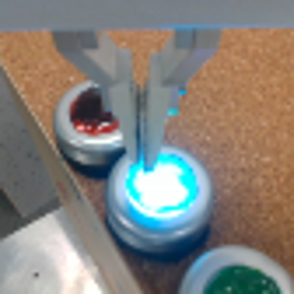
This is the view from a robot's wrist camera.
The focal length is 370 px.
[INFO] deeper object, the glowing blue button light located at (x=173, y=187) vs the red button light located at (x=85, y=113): the red button light
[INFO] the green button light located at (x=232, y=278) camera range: 19cm
